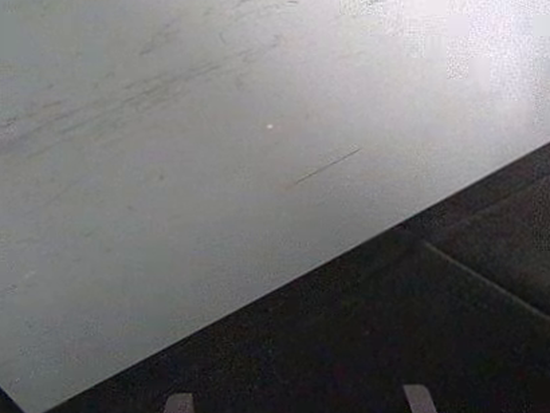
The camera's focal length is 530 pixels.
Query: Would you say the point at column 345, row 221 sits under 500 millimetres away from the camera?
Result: no
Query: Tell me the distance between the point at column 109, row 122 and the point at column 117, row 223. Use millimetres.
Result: approximately 128 millimetres
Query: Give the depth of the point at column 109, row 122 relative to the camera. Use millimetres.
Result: approximately 631 millimetres
